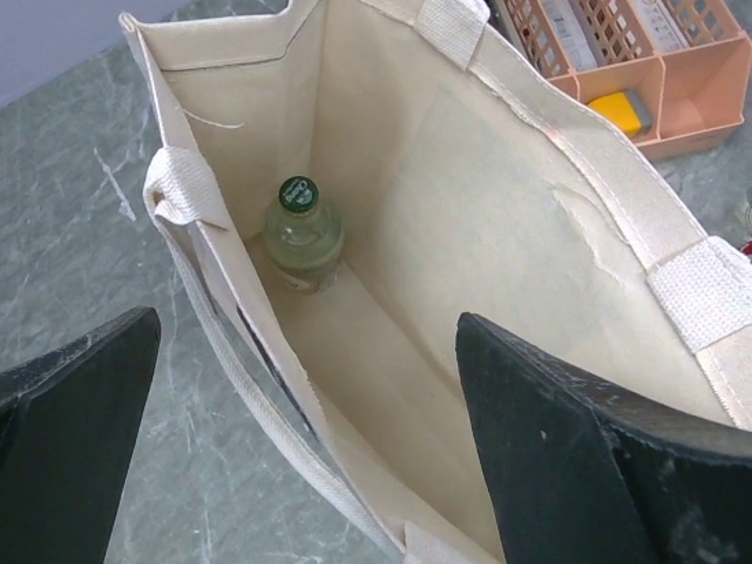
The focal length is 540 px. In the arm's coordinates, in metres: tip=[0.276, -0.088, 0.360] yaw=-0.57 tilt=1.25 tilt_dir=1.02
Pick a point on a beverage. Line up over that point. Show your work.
Beverage: at (304, 235)
Where the gripper would land: (339, 419)
Gap right in the picture ≈ -0.022 m
Gap up in the picture ≈ 0.118 m
Picture right, in the arm's axes = (cos(yaw), sin(yaw)) = (cos(-0.57), sin(-0.57)) = (0.842, -0.540)
Picture up, in the arm's axes = (-sin(yaw), cos(yaw)) = (0.540, 0.842)
Move = gap right × picture right + gap up × picture up = -0.022 × (0.842, -0.540) + 0.118 × (0.540, 0.842) = (0.045, 0.111) m
Goal = tip + move = (0.276, -0.088) + (0.045, 0.111) = (0.321, 0.023) m
Distance to move = √(0.045² + 0.111²) = 0.120 m
Lined up already (within 0.02 m)? 0.120 ≥ 0.02, so no
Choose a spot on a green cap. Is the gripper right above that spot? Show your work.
Green cap: at (299, 194)
Where the gripper would land: (339, 419)
Gap right in the picture ≈ -0.023 m
Gap up in the picture ≈ 0.132 m
Picture right, in the arm's axes = (cos(yaw), sin(yaw)) = (cos(-0.57), sin(-0.57)) = (0.842, -0.540)
Picture up, in the arm's axes = (-sin(yaw), cos(yaw)) = (0.540, 0.842)
Move = gap right × picture right + gap up × picture up = -0.023 × (0.842, -0.540) + 0.132 × (0.540, 0.842) = (0.052, 0.124) m
Goal = tip + move = (0.276, -0.088) + (0.052, 0.124) = (0.328, 0.036) m
Distance to move = √(0.052² + 0.124²) = 0.134 m
Lined up (within 0.02 m)? 0.134 ≥ 0.02, so no
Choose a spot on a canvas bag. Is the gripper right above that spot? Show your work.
Canvas bag: at (494, 201)
Where the gripper would land: (339, 419)
Gap right in the picture ≈ 0.099 m
Gap up in the picture ≈ 0.113 m
Picture right, in the arm's axes = (cos(yaw), sin(yaw)) = (cos(-0.57), sin(-0.57)) = (0.842, -0.540)
Picture up, in the arm's axes = (-sin(yaw), cos(yaw)) = (0.540, 0.842)
Move = gap right × picture right + gap up × picture up = 0.099 × (0.842, -0.540) + 0.113 × (0.540, 0.842) = (0.144, 0.042) m
Goal = tip + move = (0.276, -0.088) + (0.144, 0.042) = (0.420, -0.046) m
Distance to move = √(0.144² + 0.042²) = 0.150 m
Lined up (within 0.02 m)? 0.150 ≥ 0.02, so no
